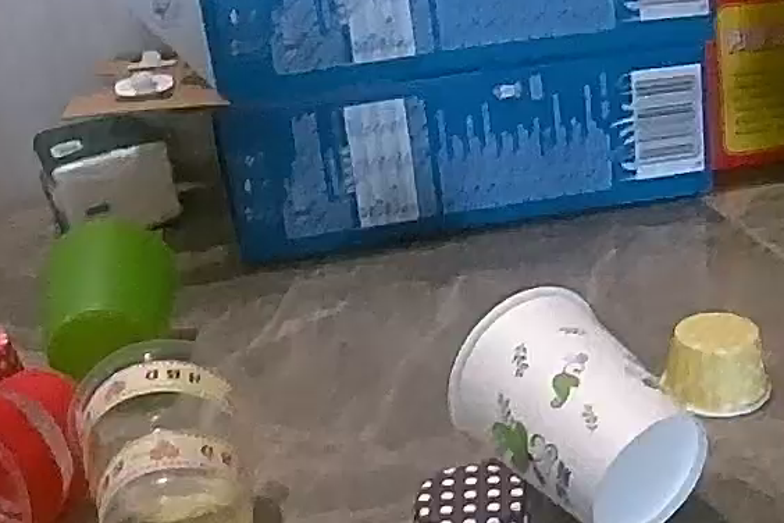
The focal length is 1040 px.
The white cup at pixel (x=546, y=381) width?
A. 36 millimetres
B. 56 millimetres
B

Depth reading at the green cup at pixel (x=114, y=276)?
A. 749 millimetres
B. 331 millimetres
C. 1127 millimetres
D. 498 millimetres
D

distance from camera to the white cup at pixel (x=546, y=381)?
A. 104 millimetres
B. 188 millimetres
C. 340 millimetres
C

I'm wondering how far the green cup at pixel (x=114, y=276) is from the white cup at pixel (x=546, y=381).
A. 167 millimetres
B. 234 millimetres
B

